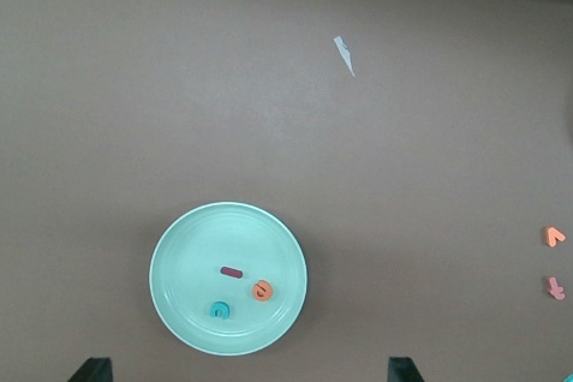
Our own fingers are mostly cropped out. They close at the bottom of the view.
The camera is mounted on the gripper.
(1) What's the distance to the green plate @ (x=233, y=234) from the camera position? I need it in centimetres.
Solution: 59.9
(2) is the green plate on the gripper's right side
Solution: no
